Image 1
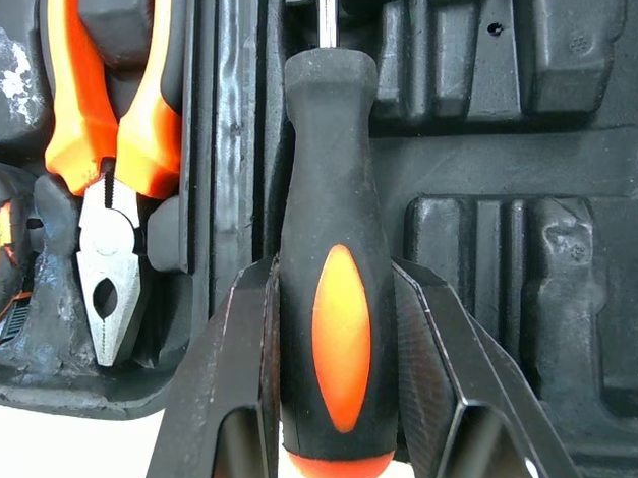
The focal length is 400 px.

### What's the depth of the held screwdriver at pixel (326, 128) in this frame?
87 mm.

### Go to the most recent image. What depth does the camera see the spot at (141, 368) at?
132 mm.

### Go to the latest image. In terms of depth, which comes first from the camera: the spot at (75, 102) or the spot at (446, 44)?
The spot at (446, 44).

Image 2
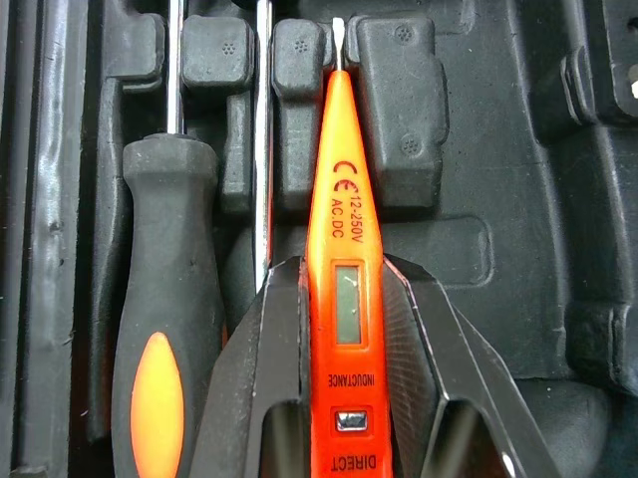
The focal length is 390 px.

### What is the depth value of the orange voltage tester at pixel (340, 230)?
93 mm.

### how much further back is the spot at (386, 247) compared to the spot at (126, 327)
24 mm.

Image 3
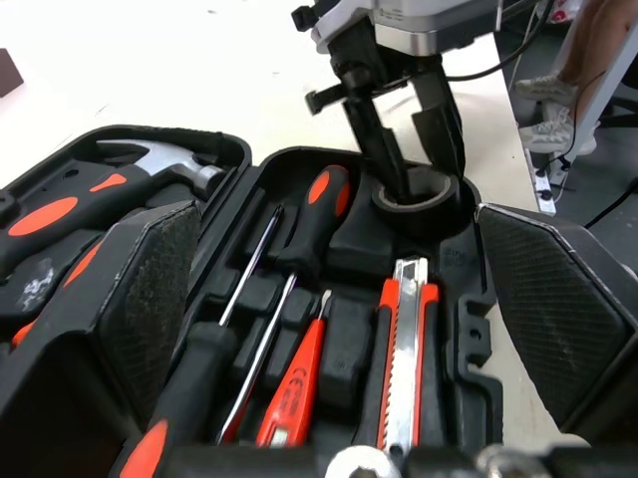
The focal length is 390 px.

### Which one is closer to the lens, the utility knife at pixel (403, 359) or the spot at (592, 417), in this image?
The spot at (592, 417).

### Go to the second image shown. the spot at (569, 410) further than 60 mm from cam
Yes.

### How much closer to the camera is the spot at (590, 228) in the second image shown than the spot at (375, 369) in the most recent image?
71 mm.

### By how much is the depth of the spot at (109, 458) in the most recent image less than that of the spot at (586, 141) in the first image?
44 mm.

